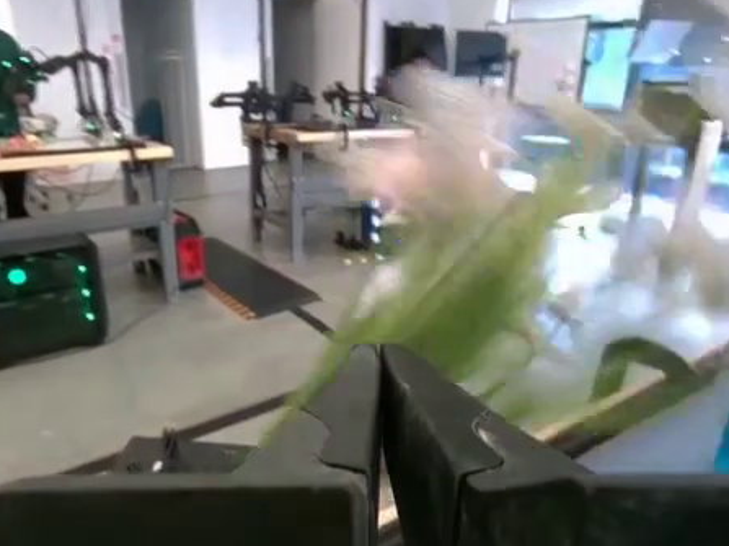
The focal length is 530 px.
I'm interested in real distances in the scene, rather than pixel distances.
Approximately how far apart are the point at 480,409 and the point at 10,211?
2.973 metres

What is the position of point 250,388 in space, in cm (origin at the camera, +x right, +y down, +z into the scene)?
(-47.7, 48.1, 216.5)

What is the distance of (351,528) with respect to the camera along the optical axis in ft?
0.118

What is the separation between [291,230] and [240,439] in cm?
197.8

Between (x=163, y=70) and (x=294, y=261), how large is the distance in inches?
99.91

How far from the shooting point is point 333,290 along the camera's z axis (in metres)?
3.144

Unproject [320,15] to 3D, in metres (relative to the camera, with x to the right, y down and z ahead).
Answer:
(-0.376, -2.162, 4.416)

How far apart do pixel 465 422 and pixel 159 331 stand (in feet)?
8.998

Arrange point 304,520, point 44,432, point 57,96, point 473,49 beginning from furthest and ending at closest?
point 473,49 → point 57,96 → point 44,432 → point 304,520

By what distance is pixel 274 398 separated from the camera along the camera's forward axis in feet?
6.884

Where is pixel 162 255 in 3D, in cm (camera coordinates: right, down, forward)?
(-112.4, -9.9, 285.9)

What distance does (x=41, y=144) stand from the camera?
2355 mm

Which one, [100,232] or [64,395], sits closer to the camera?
[64,395]

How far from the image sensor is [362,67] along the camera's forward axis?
4.503 metres

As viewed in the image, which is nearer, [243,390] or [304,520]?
[304,520]

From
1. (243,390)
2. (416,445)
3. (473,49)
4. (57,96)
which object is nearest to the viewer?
(416,445)

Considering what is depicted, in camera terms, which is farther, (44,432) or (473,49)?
(473,49)

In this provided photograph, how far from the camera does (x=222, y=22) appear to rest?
15.474ft

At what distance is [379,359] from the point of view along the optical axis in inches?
3.80

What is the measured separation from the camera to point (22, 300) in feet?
7.183

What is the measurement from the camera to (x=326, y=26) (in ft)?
14.547

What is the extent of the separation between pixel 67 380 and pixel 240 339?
775 mm

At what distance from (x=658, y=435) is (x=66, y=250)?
2373 mm
